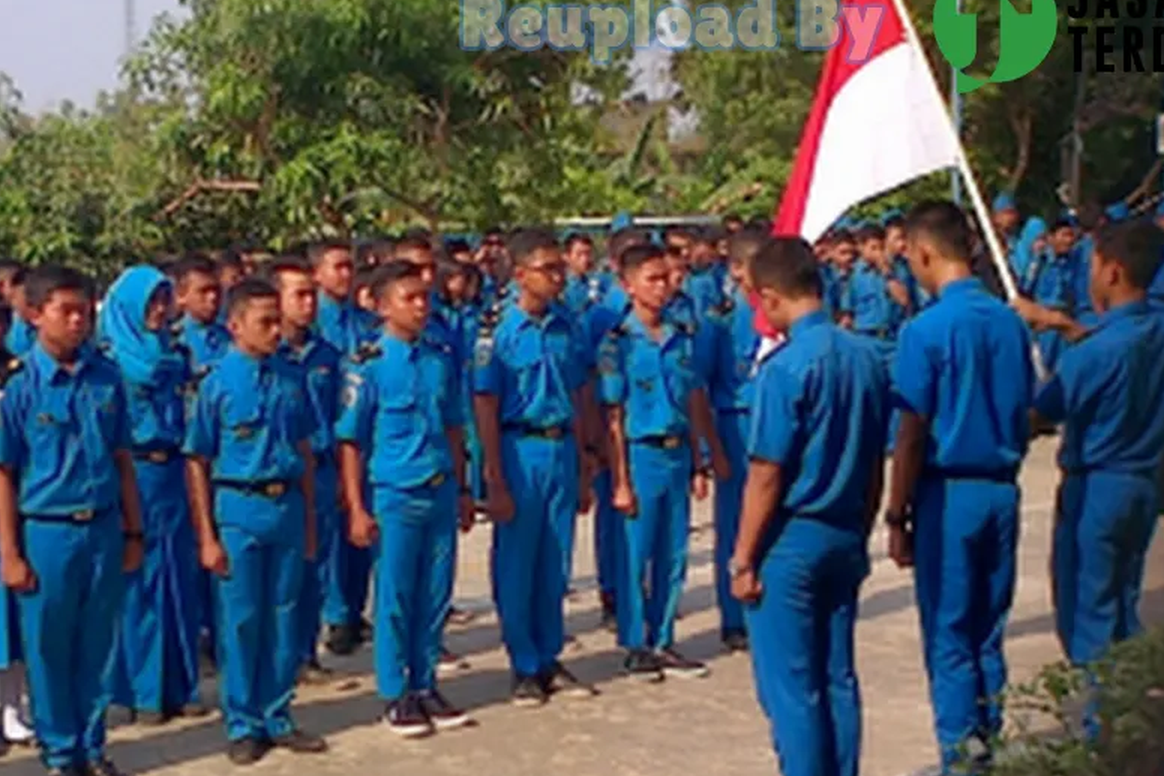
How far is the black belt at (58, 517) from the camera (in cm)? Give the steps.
Endpoints: (23, 517), (102, 517)
Physical size ~ 22.8 cm
Size in the image = 102 - 23 = 79 px
Focal length ~ 1860 px
Distance = focal length * physical size / size in the image = 1860 * 22.8 / 79 = 536.8 cm
